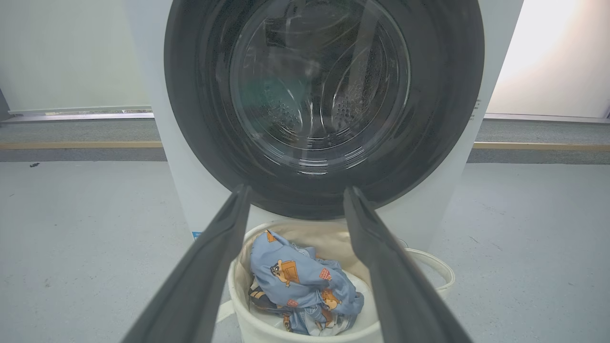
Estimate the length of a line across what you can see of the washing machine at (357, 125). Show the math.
Physical size ≈ 59.9 cm
Edges: (157, 125), (479, 125)
Size in pixels = 479 − 157 = 322 px
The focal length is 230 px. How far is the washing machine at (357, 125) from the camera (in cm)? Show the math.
Depth = focal length × physical size ÷ size in pixels = 230 × 59.9 ÷ 322 = 42.8 cm
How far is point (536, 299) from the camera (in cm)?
57.4
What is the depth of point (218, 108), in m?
0.412
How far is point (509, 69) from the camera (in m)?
1.356
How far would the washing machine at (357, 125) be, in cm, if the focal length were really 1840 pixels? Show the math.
Depth = focal length × physical size ÷ size in pixels = 1840 × 59.9 ÷ 322 = 342.3 cm
